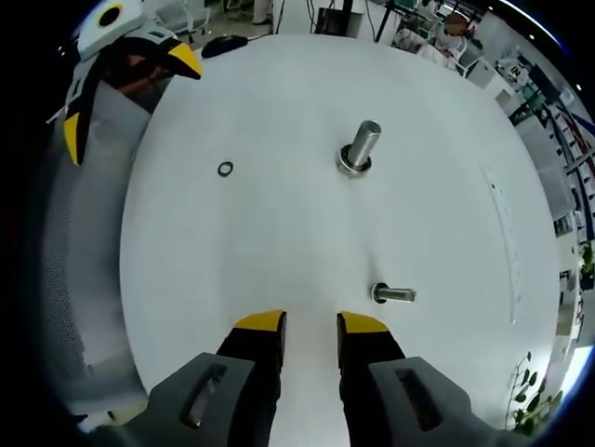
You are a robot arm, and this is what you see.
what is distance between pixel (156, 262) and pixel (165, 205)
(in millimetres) Approximately 63 mm.
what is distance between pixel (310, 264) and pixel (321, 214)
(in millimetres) Approximately 48 mm.
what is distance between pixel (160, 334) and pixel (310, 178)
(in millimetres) Approximately 230 mm.
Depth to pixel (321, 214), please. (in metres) The depth is 0.186 m.
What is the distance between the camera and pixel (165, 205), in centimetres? Pixel (165, 205) sits about 17.8 cm away.
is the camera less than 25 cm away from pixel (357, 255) Yes.
